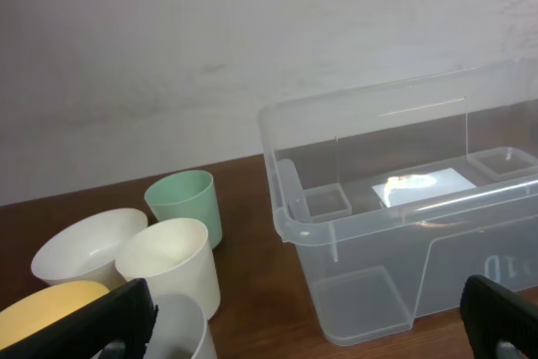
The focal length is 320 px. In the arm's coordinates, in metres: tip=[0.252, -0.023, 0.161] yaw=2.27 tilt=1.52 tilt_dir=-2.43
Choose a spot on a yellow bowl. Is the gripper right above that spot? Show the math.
Yellow bowl: pixel (49, 304)
Where the gripper would land: below the picture
Error right in the picture ≈ -0.265 m
Error up in the picture ≈ 0.137 m
Picture right, in the arm's axes = (cos(yaw), sin(yaw)) = (cos(2.27), sin(2.27)) = (-0.644, 0.765)
Picture up, in the arm's axes = (-sin(yaw), cos(yaw)) = (-0.765, -0.644)
Move = error right × picture right + error up × picture up = -0.265 × (-0.644, 0.765) + 0.137 × (-0.765, -0.644) = (0.066, -0.291) m
New position = tip + move = (0.252, -0.023) + (0.066, -0.291) = (0.318, -0.314) m
Length of the move = √(0.066² + (-0.291)²) = 0.298 m
Lined up (within 0.02 m)? 0.298 ≥ 0.02, so no
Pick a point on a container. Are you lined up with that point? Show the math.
Container: pixel (436, 171)
Where the gripper would land: below the picture
Error right in the picture ≈ 0.162 m
Error up in the picture ≈ 0.354 m
Picture right, in the arm's axes = (cos(yaw), sin(yaw)) = (cos(2.27), sin(2.27)) = (-0.644, 0.765)
Picture up, in the arm's axes = (-sin(yaw), cos(yaw)) = (-0.765, -0.644)
Move = error right × picture right + error up × picture up = 0.162 × (-0.644, 0.765) + 0.354 × (-0.765, -0.644) = (-0.375, -0.104) m
New position = tip + move = (0.252, -0.023) + (-0.375, -0.104) = (-0.123, -0.127) m
Length of the move = √((-0.375)² + (-0.104)²) = 0.389 m
Lined up (within 0.02 m)? 0.389 ≥ 0.02, so no
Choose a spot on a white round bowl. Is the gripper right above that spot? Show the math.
White round bowl: pixel (76, 255)
Where the gripper would land: below the picture
Error right in the picture ≈ -0.315 m
Error up in the picture ≈ 0.233 m
Picture right, in the arm's axes = (cos(yaw), sin(yaw)) = (cos(2.27), sin(2.27)) = (-0.644, 0.765)
Picture up, in the arm's axes = (-sin(yaw), cos(yaw)) = (-0.765, -0.644)
Move = error right × picture right + error up × picture up = -0.315 × (-0.644, 0.765) + 0.233 × (-0.765, -0.644) = (0.025, -0.391) m
New position = tip + move = (0.252, -0.023) + (0.025, -0.391) = (0.277, -0.414) m
Length of the move = √(0.025² + (-0.391)²) = 0.392 m
Lined up (within 0.02 m)? 0.392 ≥ 0.02, so no
